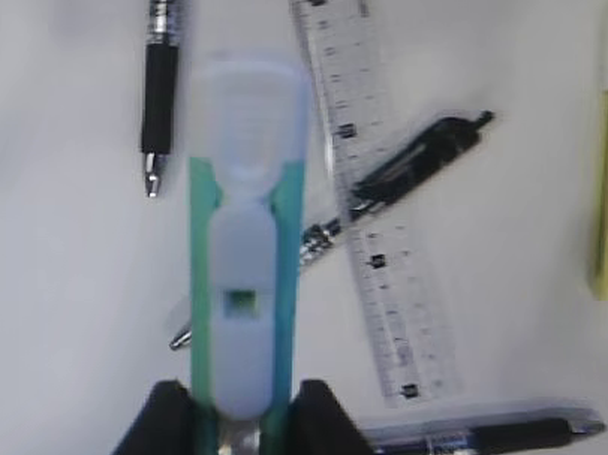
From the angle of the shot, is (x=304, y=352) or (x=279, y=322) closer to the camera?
(x=279, y=322)

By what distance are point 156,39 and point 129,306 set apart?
0.099 m

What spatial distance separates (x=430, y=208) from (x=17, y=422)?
18.0 centimetres

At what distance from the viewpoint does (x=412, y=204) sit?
11.34 inches

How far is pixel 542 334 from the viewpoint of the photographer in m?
0.302

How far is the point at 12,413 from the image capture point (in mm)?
275

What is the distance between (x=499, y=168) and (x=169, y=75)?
13.0 centimetres

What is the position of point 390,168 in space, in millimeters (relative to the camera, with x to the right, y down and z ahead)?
(32, -22, 280)

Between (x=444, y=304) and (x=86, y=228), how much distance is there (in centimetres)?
14.2

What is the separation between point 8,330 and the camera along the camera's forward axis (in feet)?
0.892

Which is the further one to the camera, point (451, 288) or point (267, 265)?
point (451, 288)

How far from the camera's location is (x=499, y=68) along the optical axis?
0.287m

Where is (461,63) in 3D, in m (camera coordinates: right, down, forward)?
(0.059, -0.061, 0.285)

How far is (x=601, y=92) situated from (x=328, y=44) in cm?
10.6

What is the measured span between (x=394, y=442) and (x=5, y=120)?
193 millimetres

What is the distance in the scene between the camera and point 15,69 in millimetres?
262

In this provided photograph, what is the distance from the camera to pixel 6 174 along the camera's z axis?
266mm

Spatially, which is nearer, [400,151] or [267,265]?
[267,265]

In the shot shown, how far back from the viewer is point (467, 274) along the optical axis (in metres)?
0.295

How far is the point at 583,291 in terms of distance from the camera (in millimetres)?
302

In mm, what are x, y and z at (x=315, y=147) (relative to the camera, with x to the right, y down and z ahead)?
(4, -30, 280)
